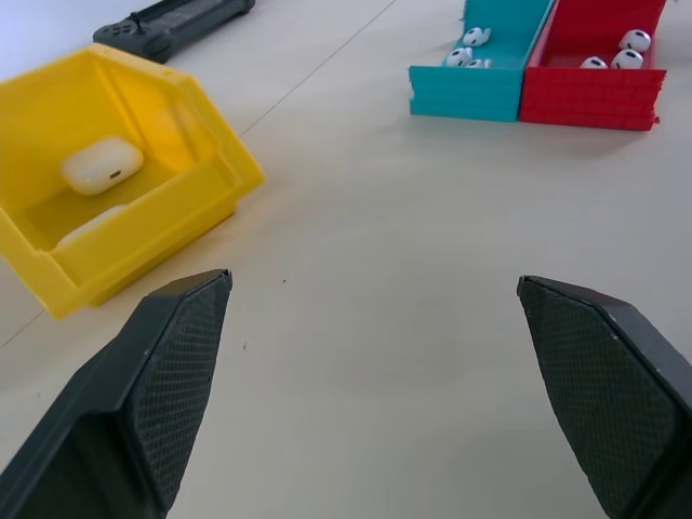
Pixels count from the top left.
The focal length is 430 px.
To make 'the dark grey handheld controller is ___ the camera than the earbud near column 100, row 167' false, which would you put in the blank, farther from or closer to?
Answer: closer to
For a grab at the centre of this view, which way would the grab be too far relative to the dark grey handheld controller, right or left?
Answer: right
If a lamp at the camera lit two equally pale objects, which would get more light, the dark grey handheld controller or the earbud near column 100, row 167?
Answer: the earbud
